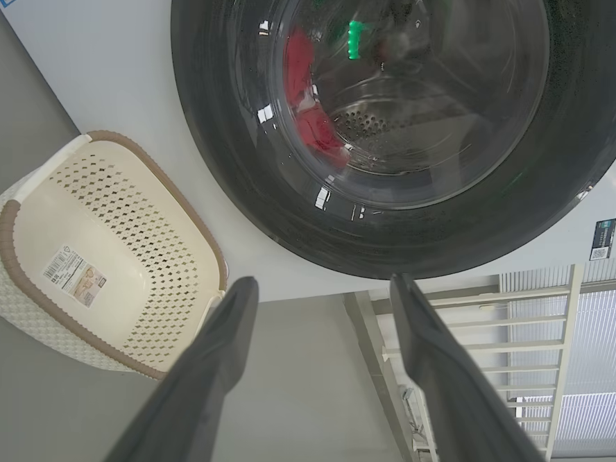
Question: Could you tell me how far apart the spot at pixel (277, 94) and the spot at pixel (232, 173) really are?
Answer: About 11.6 centimetres.

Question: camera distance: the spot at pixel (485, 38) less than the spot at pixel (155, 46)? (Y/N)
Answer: Y.

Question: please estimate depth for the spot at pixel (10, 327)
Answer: About 39.7 centimetres.

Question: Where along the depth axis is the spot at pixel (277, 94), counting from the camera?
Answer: About 43.2 centimetres.

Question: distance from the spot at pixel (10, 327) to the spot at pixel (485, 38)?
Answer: About 63.5 centimetres.

